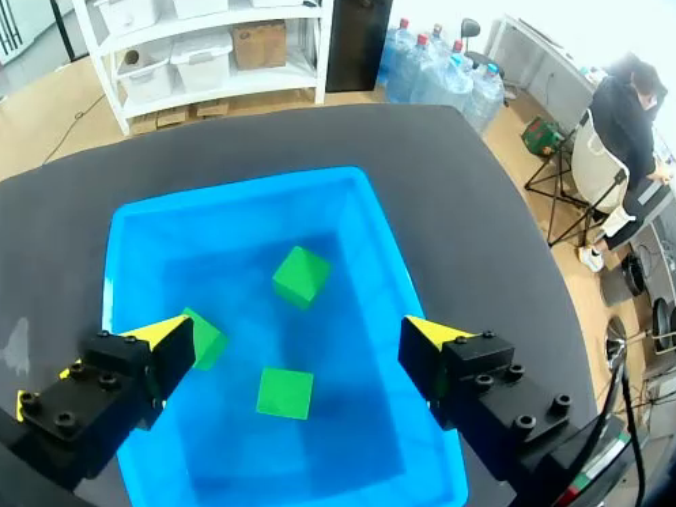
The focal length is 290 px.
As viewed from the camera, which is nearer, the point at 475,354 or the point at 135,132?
the point at 475,354

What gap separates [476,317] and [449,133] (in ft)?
0.765

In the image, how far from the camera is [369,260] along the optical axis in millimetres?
184

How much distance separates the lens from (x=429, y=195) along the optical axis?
0.278 meters

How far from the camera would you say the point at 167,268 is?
0.653 ft

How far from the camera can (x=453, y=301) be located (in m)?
0.230

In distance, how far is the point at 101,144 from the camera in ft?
3.638

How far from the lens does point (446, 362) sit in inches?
3.38

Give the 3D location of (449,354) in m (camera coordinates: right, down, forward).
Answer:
(0.036, 0.033, 0.085)

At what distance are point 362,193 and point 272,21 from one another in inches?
57.27

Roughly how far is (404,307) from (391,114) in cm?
27.3

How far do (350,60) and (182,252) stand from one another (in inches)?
60.35

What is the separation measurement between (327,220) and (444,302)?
0.119 meters

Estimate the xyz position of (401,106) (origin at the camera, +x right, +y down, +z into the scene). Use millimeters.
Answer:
(90, -192, 341)

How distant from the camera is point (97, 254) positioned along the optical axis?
0.652ft

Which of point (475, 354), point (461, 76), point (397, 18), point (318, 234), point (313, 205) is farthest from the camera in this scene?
point (397, 18)

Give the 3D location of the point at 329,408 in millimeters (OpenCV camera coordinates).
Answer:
(-3, 108, 180)

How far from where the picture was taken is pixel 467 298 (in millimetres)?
233

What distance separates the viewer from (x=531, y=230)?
27.9cm

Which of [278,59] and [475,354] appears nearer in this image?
[475,354]

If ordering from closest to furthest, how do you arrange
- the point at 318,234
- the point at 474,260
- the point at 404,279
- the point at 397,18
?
1. the point at 404,279
2. the point at 318,234
3. the point at 474,260
4. the point at 397,18

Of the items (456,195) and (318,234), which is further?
(456,195)

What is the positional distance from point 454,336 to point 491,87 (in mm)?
1492
